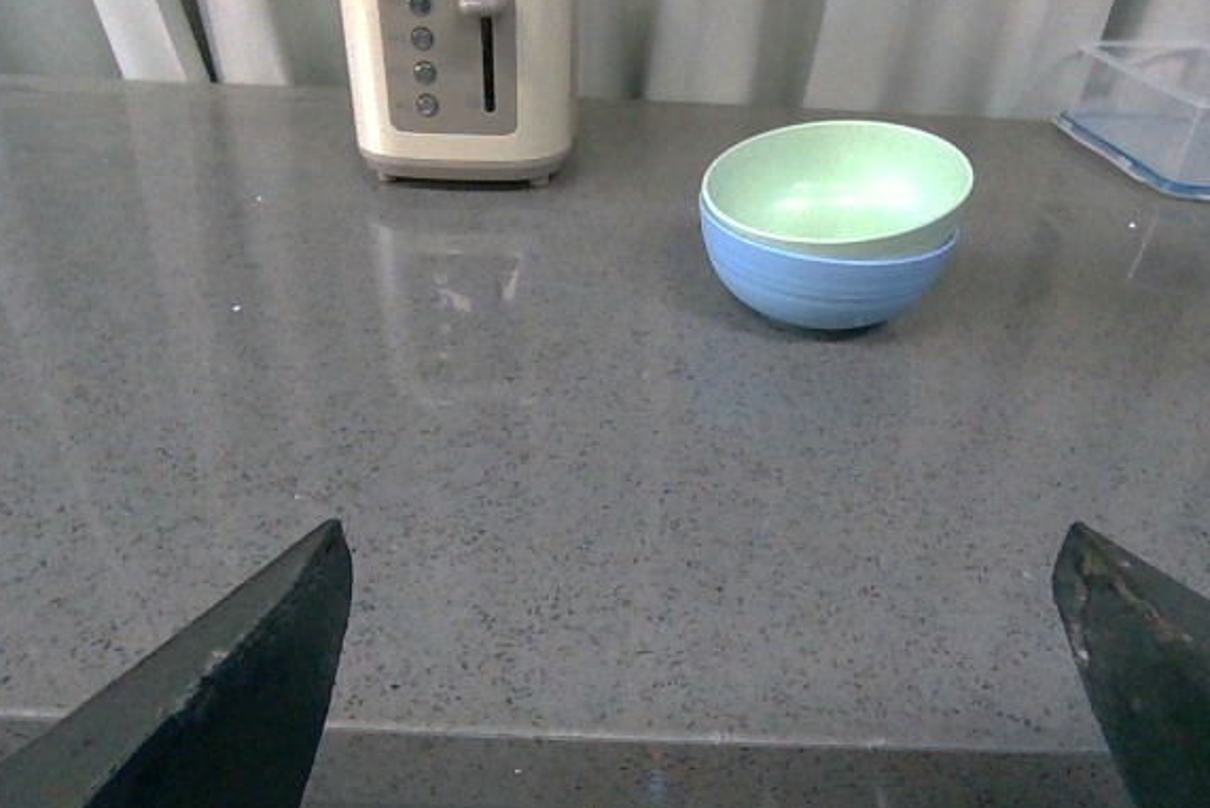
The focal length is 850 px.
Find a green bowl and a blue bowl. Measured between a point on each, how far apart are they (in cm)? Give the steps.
Green bowl: at (859, 191), depth ≈ 48.3 cm
Blue bowl: at (825, 293), depth ≈ 40.3 cm
Gap across the image ≈ 7.7 cm
Depth gap = 48.3 - 40.3 = 8.0 cm
Distance = sqrt(gap across the image^2 + depth gap^2) = sqrt(7.7^2 + 8.0^2) = 11.1 cm
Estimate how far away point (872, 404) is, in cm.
38.9
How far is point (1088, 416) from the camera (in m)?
0.387
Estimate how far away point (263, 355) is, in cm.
40.5
